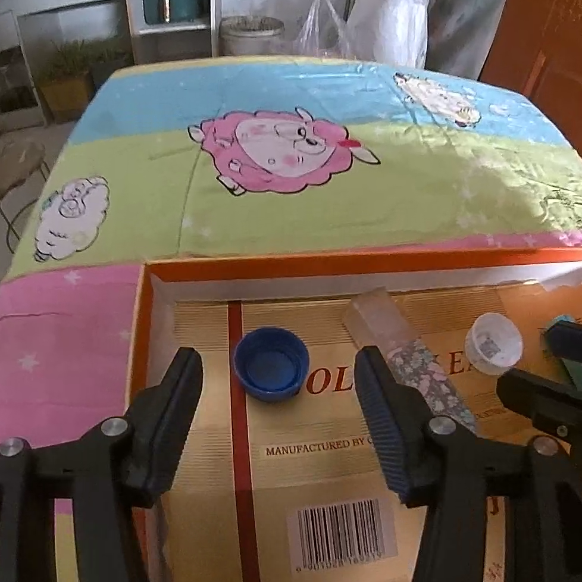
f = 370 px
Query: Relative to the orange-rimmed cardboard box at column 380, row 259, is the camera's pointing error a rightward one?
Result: no
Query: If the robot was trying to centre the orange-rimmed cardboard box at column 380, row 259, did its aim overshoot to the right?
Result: no
